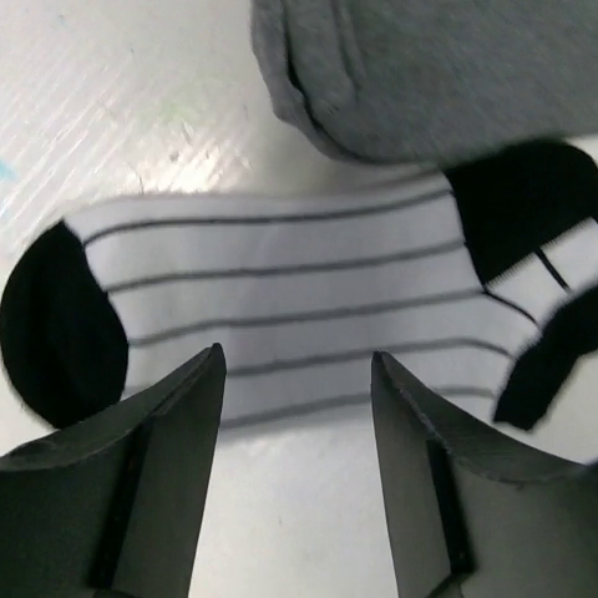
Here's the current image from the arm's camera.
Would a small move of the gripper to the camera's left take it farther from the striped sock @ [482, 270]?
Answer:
yes
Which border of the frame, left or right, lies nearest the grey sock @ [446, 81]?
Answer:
right
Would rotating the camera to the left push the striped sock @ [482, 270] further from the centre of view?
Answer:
yes
